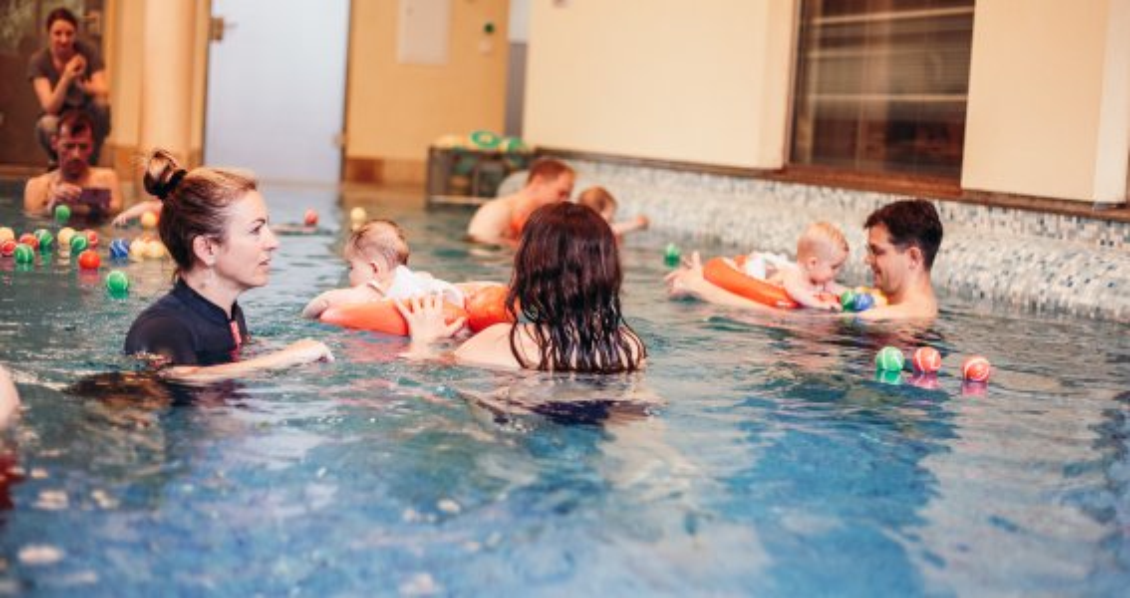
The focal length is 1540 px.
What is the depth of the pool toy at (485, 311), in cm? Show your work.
Edge pixels: (463, 306), (508, 298)
Physical span ≈ 18.6 cm
Span in pixels = sqrt((508 - 463)^2 + (306 - 298)^2) = 46 px
Distance = focal length * physical span / span in pixels = 1540 * 18.6 / 46 = 622.7 cm
